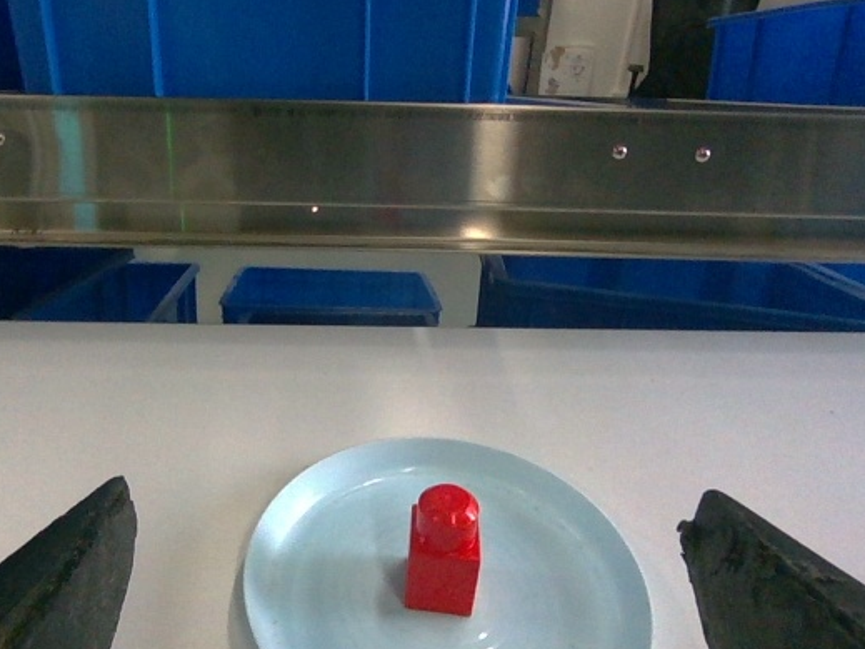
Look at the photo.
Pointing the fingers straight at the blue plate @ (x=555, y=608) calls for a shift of 3 in right and 7 in down.
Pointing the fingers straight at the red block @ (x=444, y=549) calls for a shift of 1 in right and 6 in down.
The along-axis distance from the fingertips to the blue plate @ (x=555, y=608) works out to 5 in.
